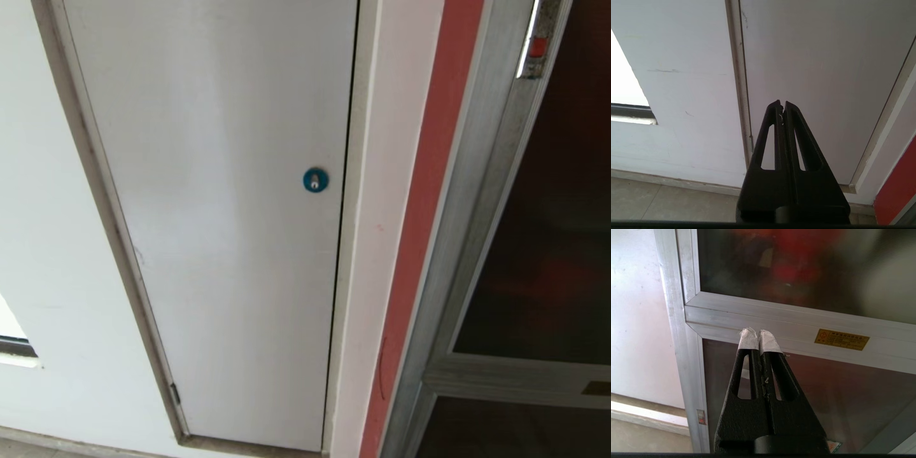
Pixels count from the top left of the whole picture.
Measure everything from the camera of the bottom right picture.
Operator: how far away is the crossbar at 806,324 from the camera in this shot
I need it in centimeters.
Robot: 40.9
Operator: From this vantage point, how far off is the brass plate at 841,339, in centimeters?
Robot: 41.4
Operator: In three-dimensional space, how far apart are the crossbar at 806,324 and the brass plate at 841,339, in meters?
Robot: 0.080
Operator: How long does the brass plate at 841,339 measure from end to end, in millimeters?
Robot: 98
